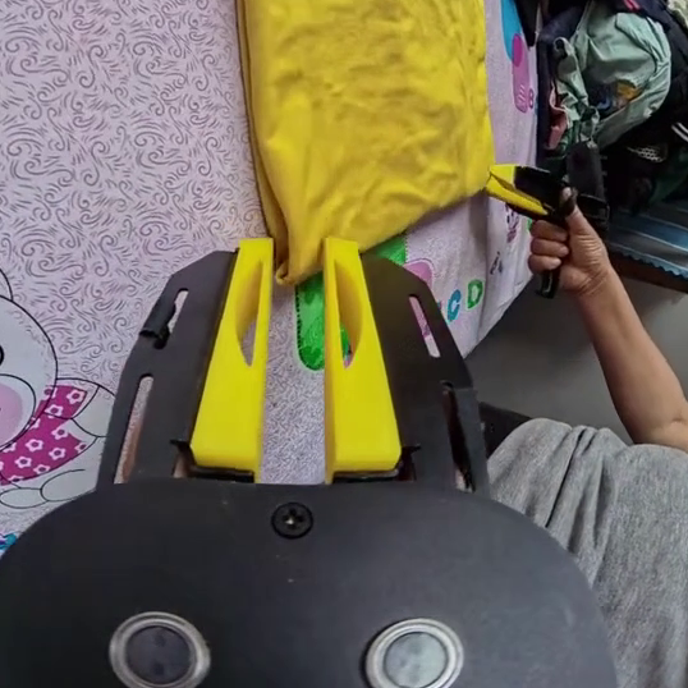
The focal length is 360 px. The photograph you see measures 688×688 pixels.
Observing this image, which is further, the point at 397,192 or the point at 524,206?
the point at 524,206

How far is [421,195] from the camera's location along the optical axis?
0.236m

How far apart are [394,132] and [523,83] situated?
432 millimetres

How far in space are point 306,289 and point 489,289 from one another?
0.413 meters

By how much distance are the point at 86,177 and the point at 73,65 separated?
41mm

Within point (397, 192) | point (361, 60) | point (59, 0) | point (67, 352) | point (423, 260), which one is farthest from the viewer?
point (423, 260)

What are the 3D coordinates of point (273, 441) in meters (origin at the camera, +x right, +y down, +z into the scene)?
(-0.044, 0.065, 0.231)

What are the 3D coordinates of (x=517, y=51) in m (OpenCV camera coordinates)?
(0.279, -0.396, 0.381)

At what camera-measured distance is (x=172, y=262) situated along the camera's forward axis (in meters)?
0.136

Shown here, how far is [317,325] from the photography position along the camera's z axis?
0.720ft

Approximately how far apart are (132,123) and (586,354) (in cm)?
220.7

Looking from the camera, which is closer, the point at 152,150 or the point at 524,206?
the point at 152,150

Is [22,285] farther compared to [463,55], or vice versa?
[463,55]

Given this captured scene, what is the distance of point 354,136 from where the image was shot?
0.177 metres

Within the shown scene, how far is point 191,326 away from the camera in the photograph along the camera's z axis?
8.5cm

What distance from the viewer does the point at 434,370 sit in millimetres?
88

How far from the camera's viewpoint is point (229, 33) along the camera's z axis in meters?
0.105

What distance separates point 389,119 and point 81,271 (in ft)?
0.628

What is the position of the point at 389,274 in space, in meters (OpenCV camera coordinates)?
(0.014, -0.021, 0.108)

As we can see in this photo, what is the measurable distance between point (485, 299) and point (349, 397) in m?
0.500

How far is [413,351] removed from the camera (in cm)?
9.0

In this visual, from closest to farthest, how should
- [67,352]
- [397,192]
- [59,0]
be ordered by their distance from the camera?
[59,0]
[67,352]
[397,192]

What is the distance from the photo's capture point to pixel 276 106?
0.132 metres
